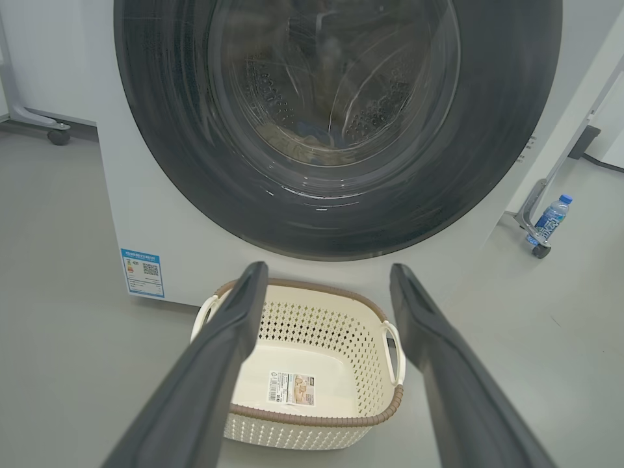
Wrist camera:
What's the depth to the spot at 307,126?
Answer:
44.9 centimeters.
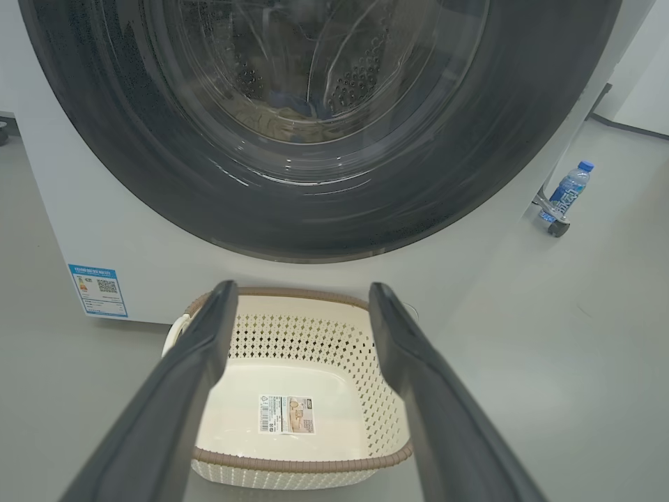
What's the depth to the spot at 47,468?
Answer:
36.9 centimeters.
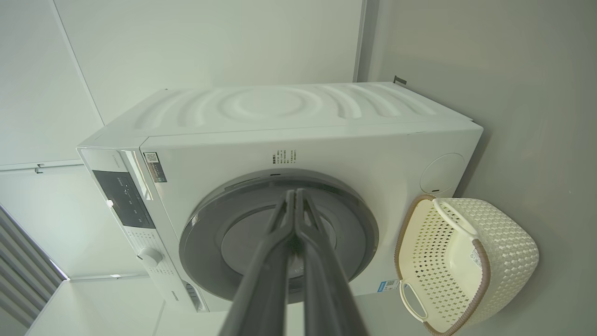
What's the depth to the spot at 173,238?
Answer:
51.6 centimeters.
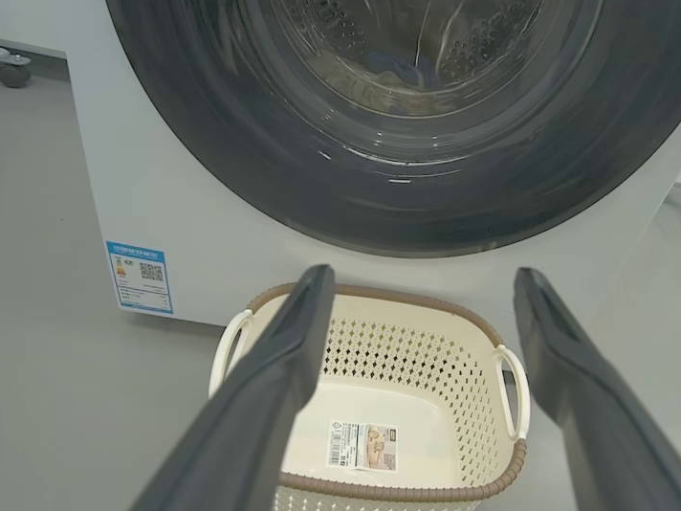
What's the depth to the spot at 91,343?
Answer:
64.2 centimeters.
